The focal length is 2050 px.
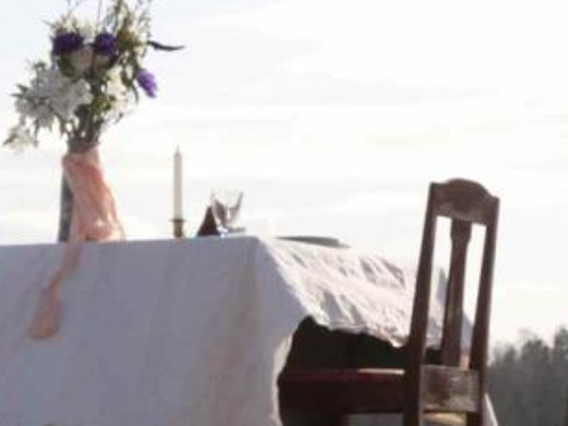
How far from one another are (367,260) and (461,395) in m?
0.61

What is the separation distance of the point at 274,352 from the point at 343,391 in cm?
42

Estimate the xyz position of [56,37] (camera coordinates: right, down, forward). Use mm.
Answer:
(-857, -659, 7779)

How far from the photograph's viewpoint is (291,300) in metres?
6.56

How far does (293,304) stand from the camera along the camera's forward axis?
6.56m

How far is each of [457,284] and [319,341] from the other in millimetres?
657

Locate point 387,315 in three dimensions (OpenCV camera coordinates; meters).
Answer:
(0.37, 0.36, 7.25)

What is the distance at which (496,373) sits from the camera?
236 feet

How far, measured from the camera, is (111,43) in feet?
25.6

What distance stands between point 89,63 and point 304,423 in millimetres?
1567

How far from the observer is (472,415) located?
293 inches

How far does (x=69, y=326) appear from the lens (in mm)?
7088

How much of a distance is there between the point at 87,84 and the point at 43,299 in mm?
949

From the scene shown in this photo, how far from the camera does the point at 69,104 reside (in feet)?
25.0

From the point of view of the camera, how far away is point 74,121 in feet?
25.3

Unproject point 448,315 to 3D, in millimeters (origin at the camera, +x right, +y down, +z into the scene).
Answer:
(578, 361, 7178)

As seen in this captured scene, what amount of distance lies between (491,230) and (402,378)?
2.22ft

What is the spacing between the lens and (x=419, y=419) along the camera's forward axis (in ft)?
22.3
